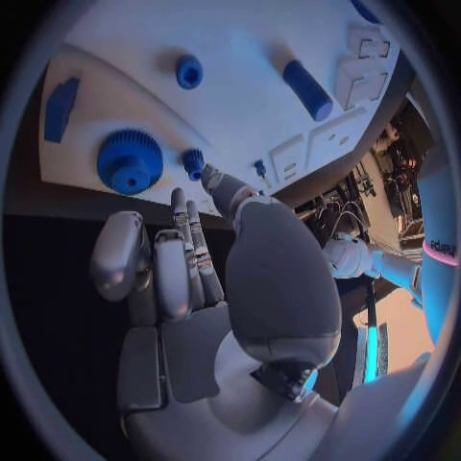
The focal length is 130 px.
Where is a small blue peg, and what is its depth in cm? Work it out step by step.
Pixel: (195, 160)
Opposite edges: (184, 167), (205, 162)
Size in the image = √((205 − 184)² + (167 − 162)²) = 22 px
Physical size ≈ 2.1 cm
Distance = focal length × physical size / size in the image = 130 × 2.1 / 22 = 12.4 cm
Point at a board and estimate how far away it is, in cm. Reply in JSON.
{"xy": [241, 87], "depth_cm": 7.1}
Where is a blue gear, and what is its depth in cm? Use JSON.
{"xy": [129, 160], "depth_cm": 7.8}
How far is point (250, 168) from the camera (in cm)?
18.8
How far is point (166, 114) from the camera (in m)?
0.077
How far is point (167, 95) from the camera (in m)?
0.061
